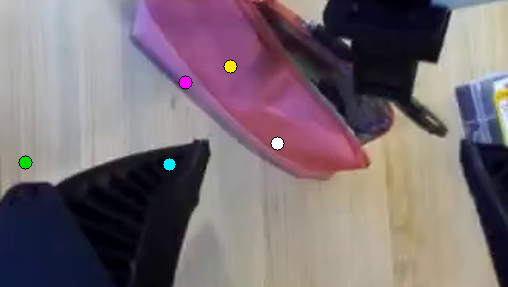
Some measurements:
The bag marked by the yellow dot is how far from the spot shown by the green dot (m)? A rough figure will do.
Around 0.16 m, point to point.
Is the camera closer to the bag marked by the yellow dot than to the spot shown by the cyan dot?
nope
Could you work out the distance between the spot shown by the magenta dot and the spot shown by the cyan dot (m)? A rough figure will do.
Roughly 0.30 m in a straight line.
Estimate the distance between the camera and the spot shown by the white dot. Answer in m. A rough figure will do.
About 0.47 m.
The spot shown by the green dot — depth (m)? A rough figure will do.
I'd estimate 0.43 m.
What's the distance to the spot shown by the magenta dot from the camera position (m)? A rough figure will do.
Approximately 0.47 m.
